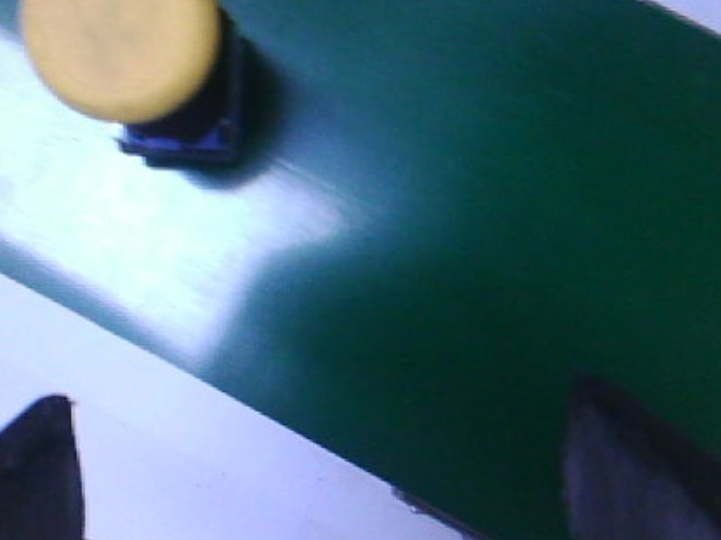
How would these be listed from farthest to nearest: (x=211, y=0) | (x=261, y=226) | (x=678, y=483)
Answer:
(x=261, y=226), (x=211, y=0), (x=678, y=483)

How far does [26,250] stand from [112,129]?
0.134ft

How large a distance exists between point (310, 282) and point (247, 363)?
1.11 inches

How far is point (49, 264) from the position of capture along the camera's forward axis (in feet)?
0.764

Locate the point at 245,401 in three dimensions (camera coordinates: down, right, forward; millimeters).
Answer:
(36, -31, 235)

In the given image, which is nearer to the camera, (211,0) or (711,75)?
(211,0)

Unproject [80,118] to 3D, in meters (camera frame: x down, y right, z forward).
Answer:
(-0.042, -0.078, 0.233)

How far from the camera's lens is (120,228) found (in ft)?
0.766

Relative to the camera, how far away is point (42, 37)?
15.5 cm

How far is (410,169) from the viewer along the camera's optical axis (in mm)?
235

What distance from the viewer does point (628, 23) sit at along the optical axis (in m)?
0.236

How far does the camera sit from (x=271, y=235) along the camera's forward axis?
0.770ft

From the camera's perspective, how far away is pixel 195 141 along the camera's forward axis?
0.661 ft

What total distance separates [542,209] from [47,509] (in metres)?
0.168

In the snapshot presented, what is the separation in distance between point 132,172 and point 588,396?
0.520 feet

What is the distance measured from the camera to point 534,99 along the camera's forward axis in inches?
9.28

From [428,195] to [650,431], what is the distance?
14.2cm

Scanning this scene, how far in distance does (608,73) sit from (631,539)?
165mm

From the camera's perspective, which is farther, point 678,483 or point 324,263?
point 324,263

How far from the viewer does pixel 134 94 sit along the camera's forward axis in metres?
0.156

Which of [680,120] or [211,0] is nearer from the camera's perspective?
[211,0]

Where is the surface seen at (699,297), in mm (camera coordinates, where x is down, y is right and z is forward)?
(7, 91, 237)

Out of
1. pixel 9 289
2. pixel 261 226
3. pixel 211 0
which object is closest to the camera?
pixel 211 0
